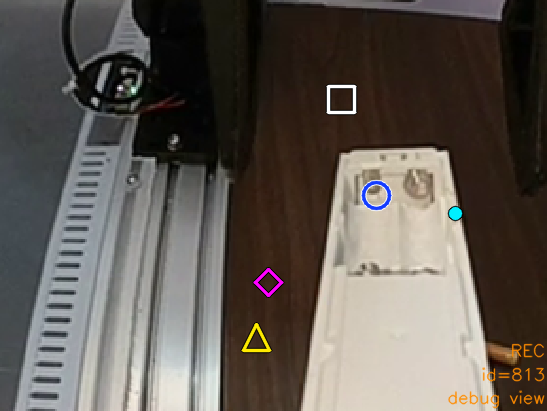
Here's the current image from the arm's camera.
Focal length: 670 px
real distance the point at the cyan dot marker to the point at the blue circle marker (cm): 2.5
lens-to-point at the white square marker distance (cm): 59.1
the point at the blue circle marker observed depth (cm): 16.1
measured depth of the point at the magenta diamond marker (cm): 45.5
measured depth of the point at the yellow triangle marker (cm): 42.5
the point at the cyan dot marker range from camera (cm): 14.1
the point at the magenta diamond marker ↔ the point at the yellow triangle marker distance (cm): 4.4
